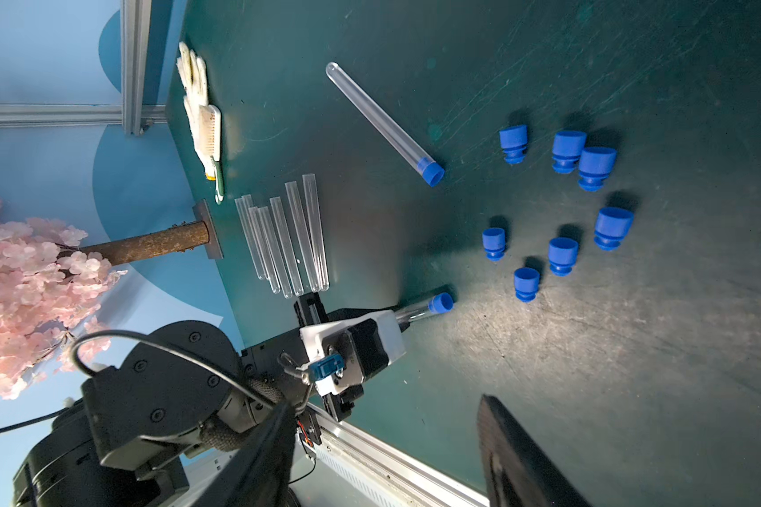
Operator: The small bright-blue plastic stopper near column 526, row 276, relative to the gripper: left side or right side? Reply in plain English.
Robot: The small bright-blue plastic stopper near column 526, row 276 is positioned to the gripper's right.
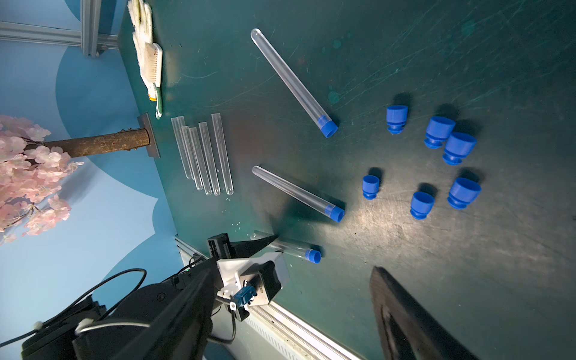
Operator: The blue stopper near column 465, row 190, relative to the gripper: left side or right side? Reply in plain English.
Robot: The blue stopper near column 465, row 190 is positioned to the gripper's right.
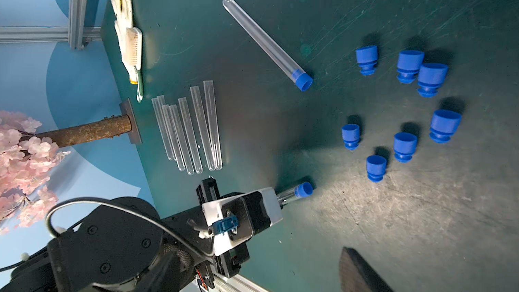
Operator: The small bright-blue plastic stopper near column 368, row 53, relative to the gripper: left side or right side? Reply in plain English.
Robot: The small bright-blue plastic stopper near column 368, row 53 is positioned to the gripper's right.
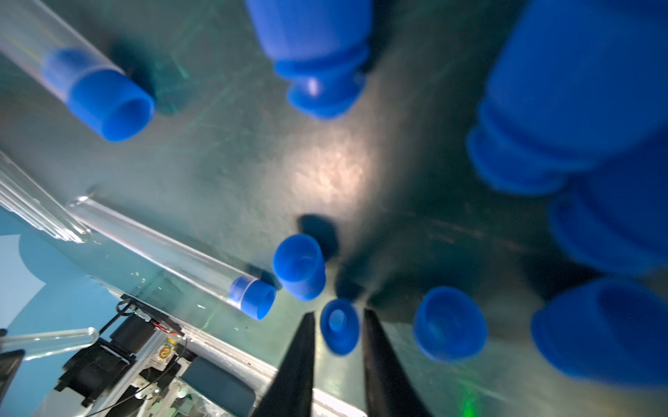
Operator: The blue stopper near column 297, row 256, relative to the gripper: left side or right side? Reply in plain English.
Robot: The blue stopper near column 297, row 256 is positioned to the gripper's left.
